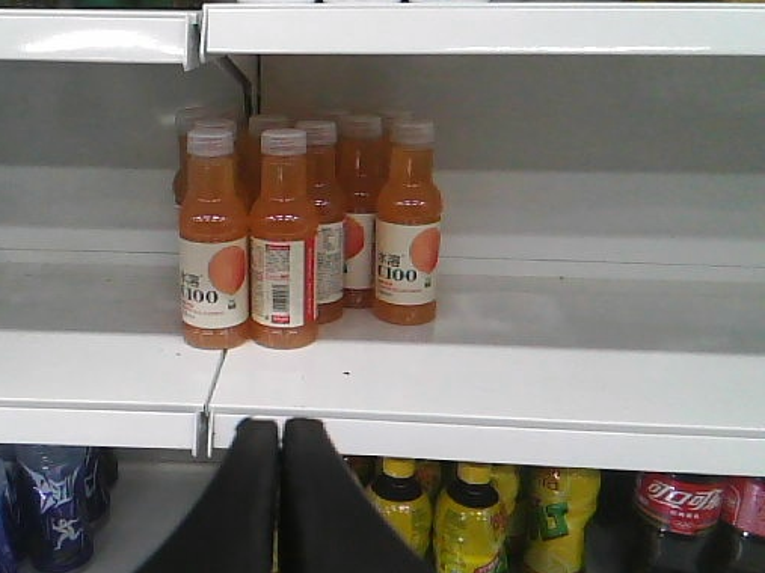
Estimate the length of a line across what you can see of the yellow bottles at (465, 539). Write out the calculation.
Actual size ≈ 6.2 cm
Edge pixels: (433, 539), (503, 539)
Size in pixels = 503 − 433 = 70 px
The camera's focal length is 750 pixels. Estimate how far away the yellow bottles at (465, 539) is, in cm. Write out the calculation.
Distance from the camera = focal length × actual size ÷ size in pixels = 750 × 6.2 ÷ 70 = 66.4 cm
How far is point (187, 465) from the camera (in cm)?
101.4
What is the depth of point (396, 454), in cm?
58.4
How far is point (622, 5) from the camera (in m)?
0.45
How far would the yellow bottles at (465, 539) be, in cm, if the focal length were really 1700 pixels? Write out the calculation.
Distance from the camera = focal length × actual size ÷ size in pixels = 1700 × 6.2 ÷ 70 = 150.6 cm
